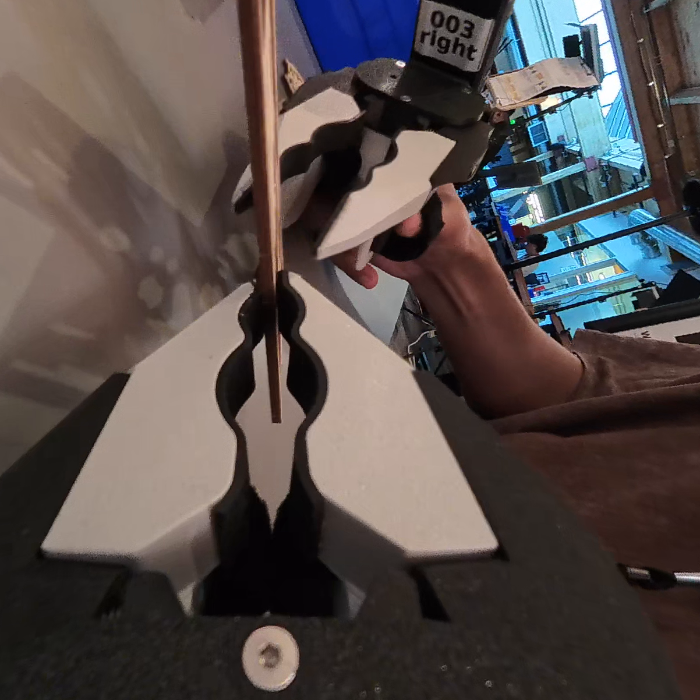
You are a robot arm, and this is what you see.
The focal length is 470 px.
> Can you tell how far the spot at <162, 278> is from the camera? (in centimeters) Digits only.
16.0
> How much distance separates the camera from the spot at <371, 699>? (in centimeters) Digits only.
4.9
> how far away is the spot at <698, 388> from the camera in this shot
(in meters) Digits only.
0.355
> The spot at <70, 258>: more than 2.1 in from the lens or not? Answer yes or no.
yes
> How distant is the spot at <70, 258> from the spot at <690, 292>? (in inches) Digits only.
104.1
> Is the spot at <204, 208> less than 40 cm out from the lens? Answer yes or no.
yes
